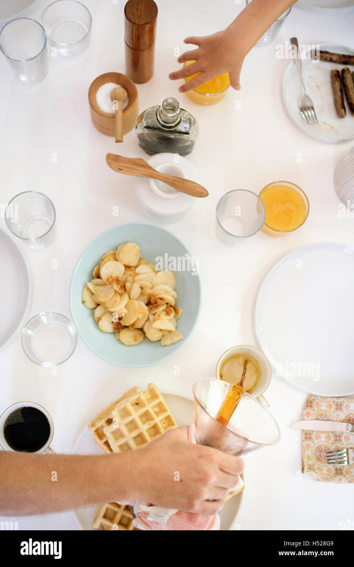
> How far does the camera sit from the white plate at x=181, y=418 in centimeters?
Around 90.5cm.
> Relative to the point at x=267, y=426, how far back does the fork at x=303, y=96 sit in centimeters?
Around 21.5cm.
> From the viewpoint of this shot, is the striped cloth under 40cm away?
No.
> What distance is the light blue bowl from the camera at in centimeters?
Around 93.2cm.
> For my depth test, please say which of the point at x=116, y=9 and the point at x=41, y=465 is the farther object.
The point at x=116, y=9.
